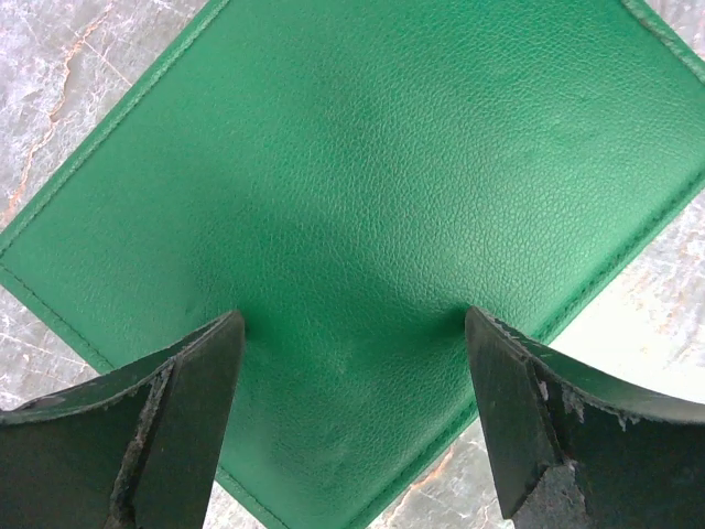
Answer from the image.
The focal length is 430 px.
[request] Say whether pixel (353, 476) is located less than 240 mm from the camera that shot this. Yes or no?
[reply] Yes.
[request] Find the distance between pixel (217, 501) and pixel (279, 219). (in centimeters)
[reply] 19.0 cm.
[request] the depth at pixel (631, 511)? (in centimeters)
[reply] 6.4 cm.
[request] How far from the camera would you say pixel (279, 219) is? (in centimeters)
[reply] 14.8 cm.
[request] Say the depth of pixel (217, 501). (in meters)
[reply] 0.247 m.
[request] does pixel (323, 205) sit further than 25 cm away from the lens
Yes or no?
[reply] No.
